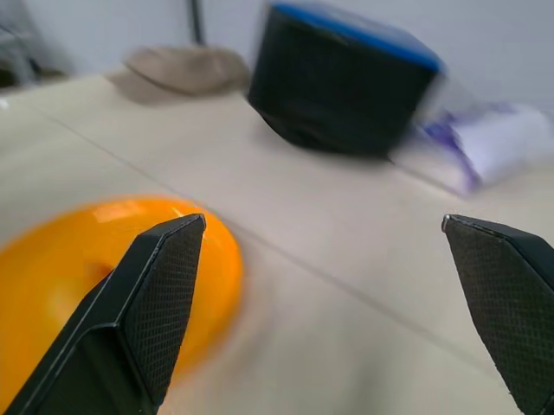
### Depth of the spot at 487,167 from the viewer, in centimeters?
39.6

### How far into the scene is the spot at 549,268, counting from the camera, in centimeters?
6.6

### Find which of the spot at 237,74 and the spot at 500,264 lies farther from the camera.
spot at 237,74

### Tell me how far it is between the spot at 549,268 and the spot at 237,74. Use centimeters.
67.2

### Is the spot at 516,343 nearer to the camera than the spot at 274,238, or the other way round?
spot at 516,343

### Tell me the distance between the camera and the spot at 223,75. Use centimeters.
63.7

